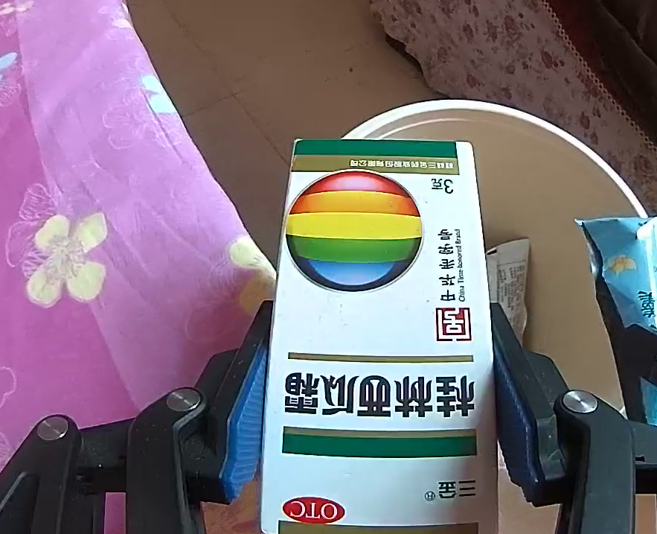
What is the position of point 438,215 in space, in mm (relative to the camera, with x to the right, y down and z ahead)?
(27, -13, 111)

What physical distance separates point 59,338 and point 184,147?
0.092 metres

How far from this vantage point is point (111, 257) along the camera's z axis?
0.504ft

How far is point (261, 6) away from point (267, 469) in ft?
3.496

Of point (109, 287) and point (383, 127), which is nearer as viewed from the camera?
point (109, 287)

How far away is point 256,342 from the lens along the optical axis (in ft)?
0.334

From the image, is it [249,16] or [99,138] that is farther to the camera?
[249,16]

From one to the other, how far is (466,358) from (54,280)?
14.1 centimetres

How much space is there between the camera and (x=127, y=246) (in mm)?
156

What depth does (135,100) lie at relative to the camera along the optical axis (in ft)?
0.620

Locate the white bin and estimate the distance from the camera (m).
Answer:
(601, 173), 0.298 m

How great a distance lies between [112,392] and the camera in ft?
0.436

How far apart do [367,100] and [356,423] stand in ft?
2.605

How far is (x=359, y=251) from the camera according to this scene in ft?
0.355

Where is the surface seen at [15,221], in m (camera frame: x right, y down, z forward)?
(-0.130, -0.013, 0.156)

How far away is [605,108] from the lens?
0.465 metres

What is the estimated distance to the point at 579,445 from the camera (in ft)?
0.221

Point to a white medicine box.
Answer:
(378, 314)
